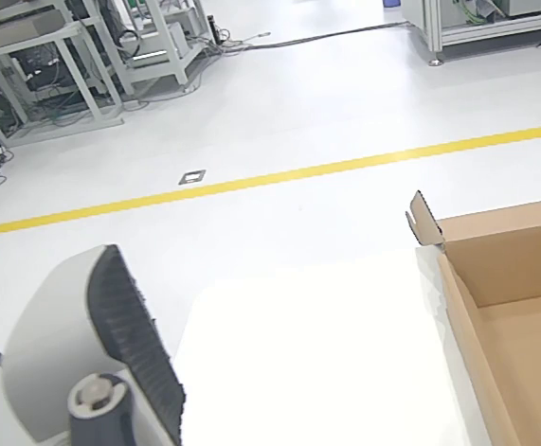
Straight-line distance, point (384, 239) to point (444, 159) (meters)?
Estimated: 0.57m.
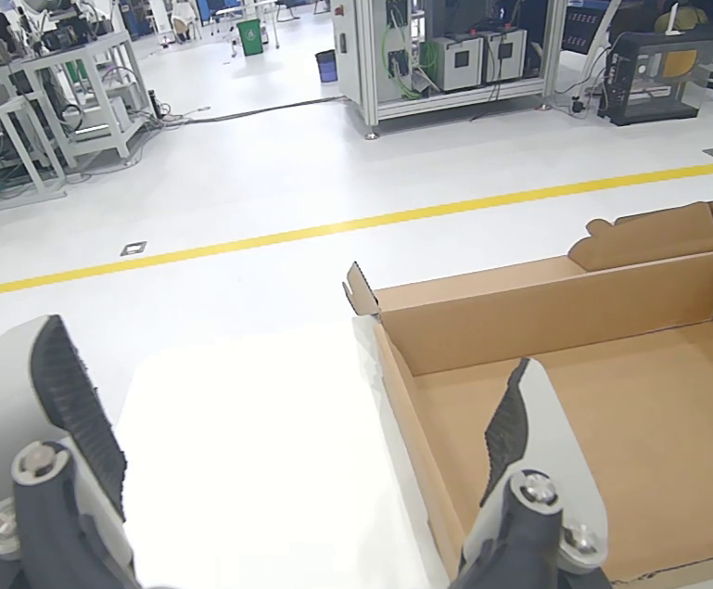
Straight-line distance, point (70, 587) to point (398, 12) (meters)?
Estimated: 3.32m.
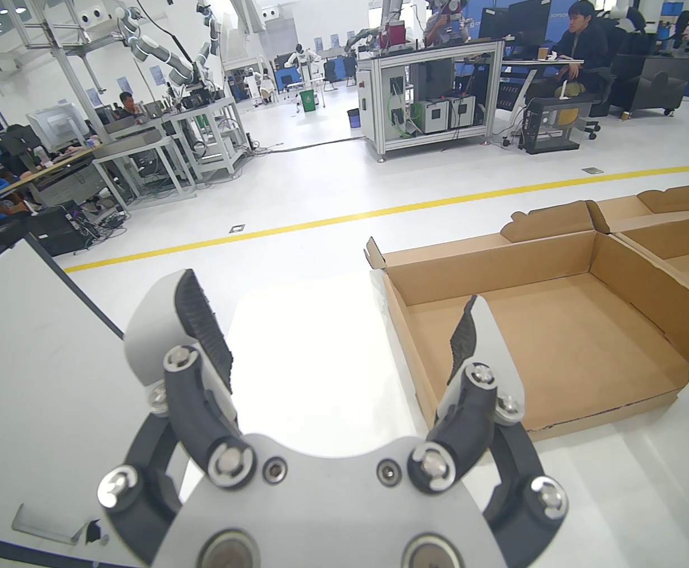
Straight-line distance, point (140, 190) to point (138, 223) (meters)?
Estimated: 1.19m.
